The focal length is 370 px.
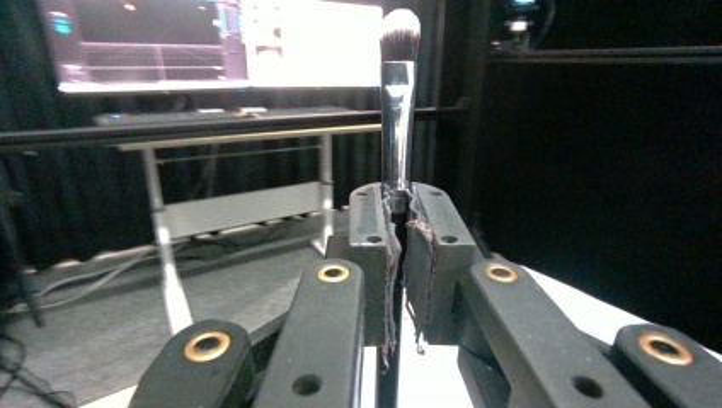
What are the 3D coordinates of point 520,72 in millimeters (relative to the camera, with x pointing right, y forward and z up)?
(577, 1333, 481)

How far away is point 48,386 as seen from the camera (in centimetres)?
114.5

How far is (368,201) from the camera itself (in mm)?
96

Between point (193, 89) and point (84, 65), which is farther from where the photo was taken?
point (193, 89)

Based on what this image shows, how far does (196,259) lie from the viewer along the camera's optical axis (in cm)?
188.3

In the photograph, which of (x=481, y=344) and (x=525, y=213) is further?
(x=525, y=213)

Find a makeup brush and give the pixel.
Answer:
(397, 102)

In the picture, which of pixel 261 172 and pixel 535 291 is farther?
pixel 261 172

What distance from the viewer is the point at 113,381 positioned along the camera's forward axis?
1163 millimetres

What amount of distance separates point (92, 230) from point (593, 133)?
2.175 meters

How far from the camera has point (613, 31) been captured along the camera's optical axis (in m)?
1.148

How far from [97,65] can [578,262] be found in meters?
1.776

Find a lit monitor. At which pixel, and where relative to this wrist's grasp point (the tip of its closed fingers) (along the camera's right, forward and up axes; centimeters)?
(222, 43), offset (-55.8, 134.1, 64.7)

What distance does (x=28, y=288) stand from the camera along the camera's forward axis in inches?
46.92

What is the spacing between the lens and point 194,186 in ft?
6.090

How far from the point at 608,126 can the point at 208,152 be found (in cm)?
166.9

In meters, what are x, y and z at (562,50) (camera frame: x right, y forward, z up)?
(0.648, 1.179, 0.497)

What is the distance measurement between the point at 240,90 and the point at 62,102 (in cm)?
73.9

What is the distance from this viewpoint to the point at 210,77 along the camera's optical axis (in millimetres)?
1476
